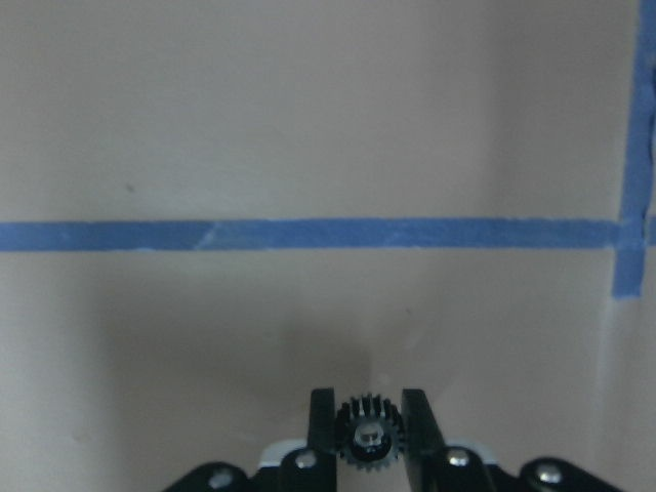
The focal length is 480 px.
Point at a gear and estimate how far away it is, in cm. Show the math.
Location: (370, 424)
Edges: (336, 432), (402, 432)
Span in the image = 402 - 336 = 66 px
Actual span: about 1.9 cm
Distance = focal length * actual span / span in the image = 480 * 1.9 / 66 = 13.8 cm
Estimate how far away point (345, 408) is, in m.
0.145
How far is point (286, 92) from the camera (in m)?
0.166
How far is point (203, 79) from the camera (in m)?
0.164
